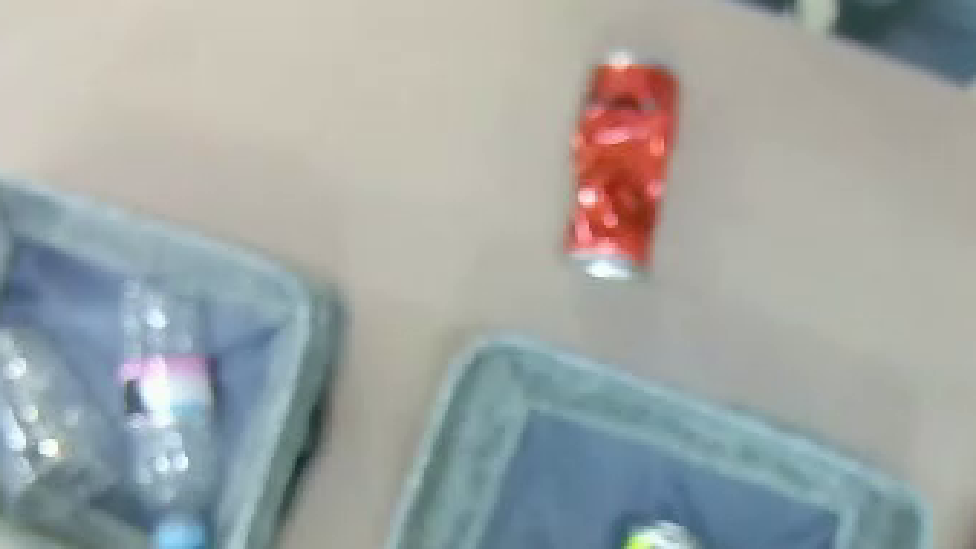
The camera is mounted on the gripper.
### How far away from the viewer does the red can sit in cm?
Around 61.1 cm.

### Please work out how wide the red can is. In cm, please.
Around 5.7 cm.

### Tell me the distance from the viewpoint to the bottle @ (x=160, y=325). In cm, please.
Around 60.6 cm.

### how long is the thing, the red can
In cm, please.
Around 13.5 cm.

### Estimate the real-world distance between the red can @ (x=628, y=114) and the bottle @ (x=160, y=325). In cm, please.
Around 31.1 cm.

